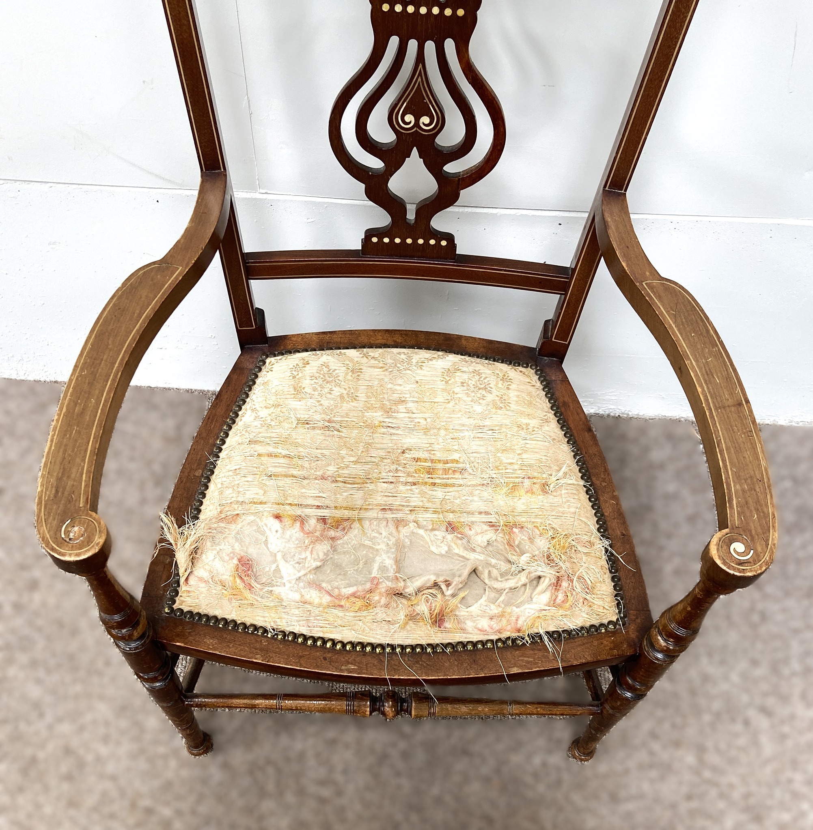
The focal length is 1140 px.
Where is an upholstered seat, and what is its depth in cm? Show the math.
Position in the image: (396, 504)
Edge pixels: (170, 524), (595, 517)
Span in the image = √((595 − 170)² + (524 − 517)²) = 425 px
True span ≈ 43.5 cm
Depth = focal length × true span ÷ span in the image = 1140 × 43.5 ÷ 425 = 116.7 cm
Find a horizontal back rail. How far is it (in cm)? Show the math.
Position in the image: (410, 269)
Edge pixels: (246, 262), (570, 277)
Span in the image = √((570 − 246)² + (277 − 262)²) = 324 px
True span ≈ 36.3 cm
Depth = focal length × true span ÷ span in the image = 1140 × 36.3 ÷ 324 = 127.7 cm
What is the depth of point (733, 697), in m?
1.482
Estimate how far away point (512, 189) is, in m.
1.394
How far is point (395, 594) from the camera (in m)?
1.118
